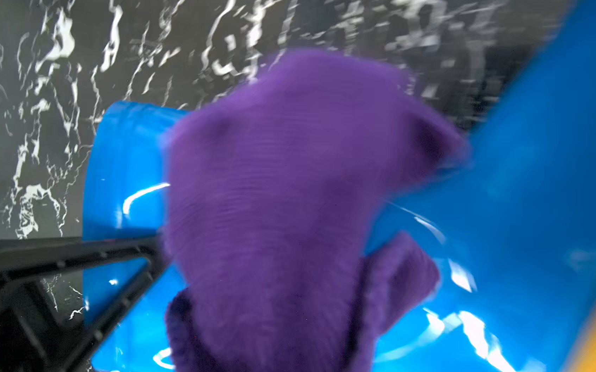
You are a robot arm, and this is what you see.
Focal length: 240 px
Estimate the true distance between point x=440, y=57 and point x=342, y=38. I need it in mm.
70 mm.
Find the depth of point x=440, y=57. I need it in mm.
171 mm.
Checking: how far is point x=145, y=8 from my camera right now in mm?
191 mm.
